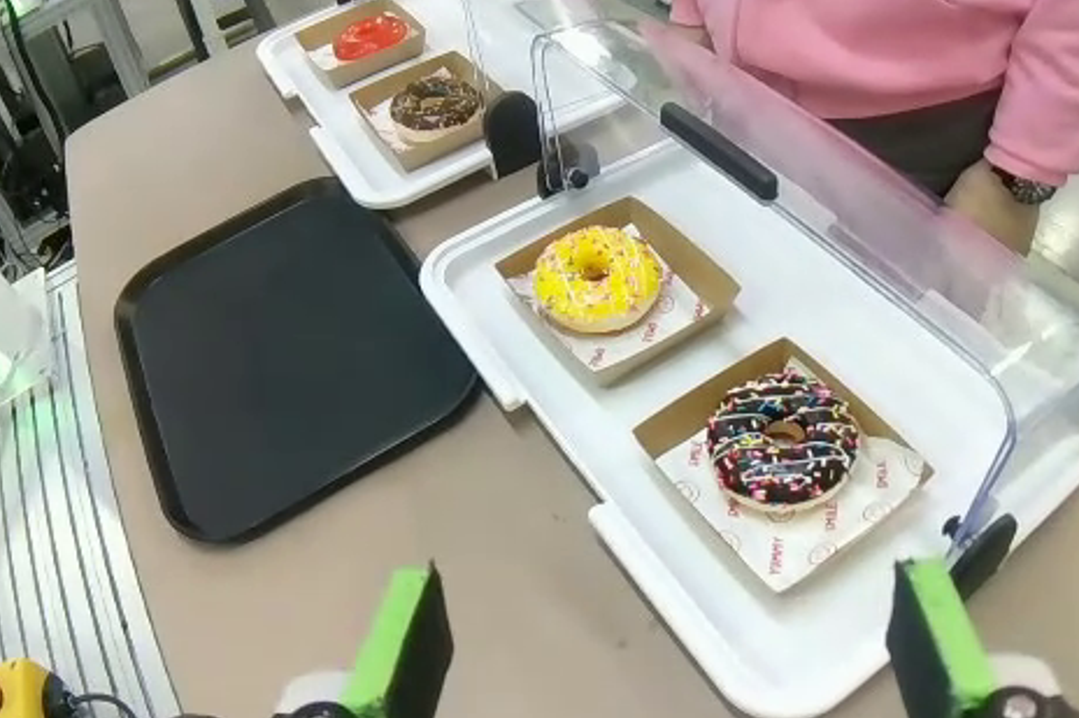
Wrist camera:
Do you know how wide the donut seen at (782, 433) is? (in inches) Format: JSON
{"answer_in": 3.4}

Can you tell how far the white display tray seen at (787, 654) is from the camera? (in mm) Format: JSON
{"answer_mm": 418}

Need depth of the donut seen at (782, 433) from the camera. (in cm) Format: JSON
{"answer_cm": 50.1}

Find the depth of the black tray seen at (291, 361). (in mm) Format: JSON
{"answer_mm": 659}

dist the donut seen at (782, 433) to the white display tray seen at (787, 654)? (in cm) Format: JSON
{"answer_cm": 13.7}

